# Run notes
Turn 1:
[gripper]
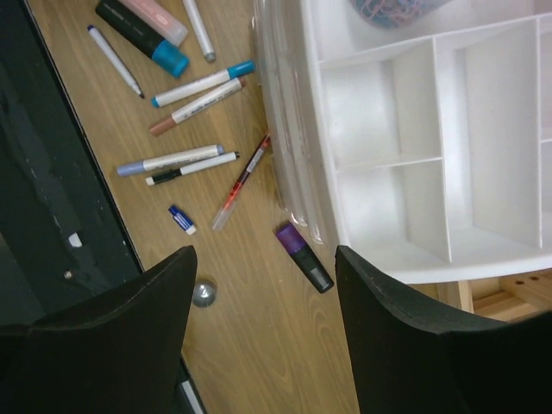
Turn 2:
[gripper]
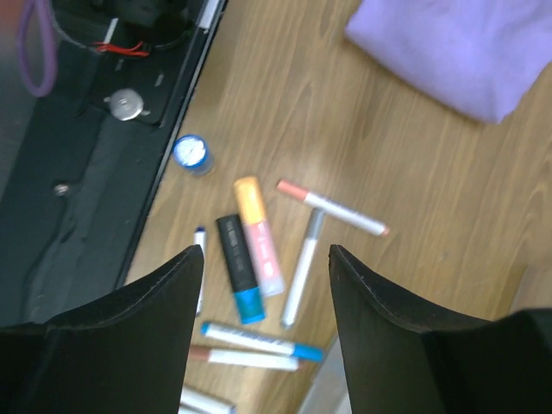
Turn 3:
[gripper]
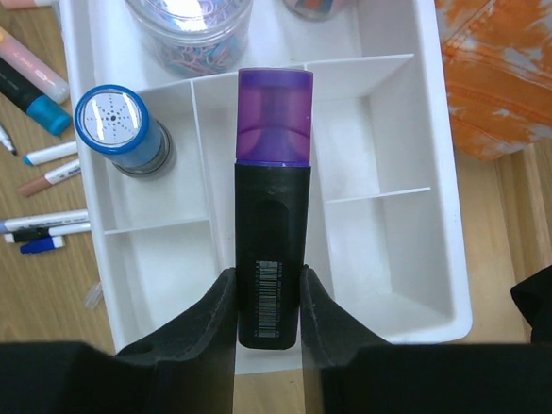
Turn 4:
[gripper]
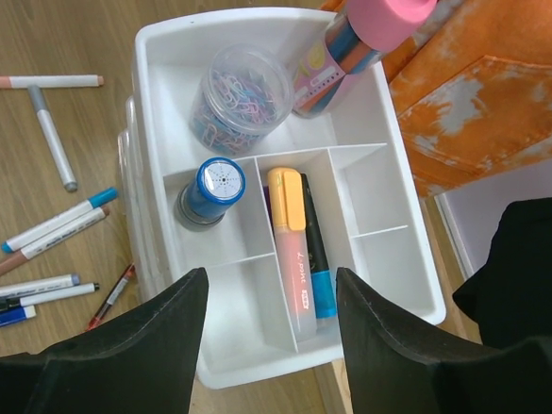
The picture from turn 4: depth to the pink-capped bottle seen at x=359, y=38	0.226 metres.
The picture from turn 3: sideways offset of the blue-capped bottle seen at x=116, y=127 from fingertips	Left 0.059 metres.
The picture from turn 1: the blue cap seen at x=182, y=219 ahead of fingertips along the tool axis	0.170 metres.
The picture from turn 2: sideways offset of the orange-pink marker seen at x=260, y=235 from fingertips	Left 0.010 metres.
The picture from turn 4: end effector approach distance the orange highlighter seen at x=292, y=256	0.064 metres.
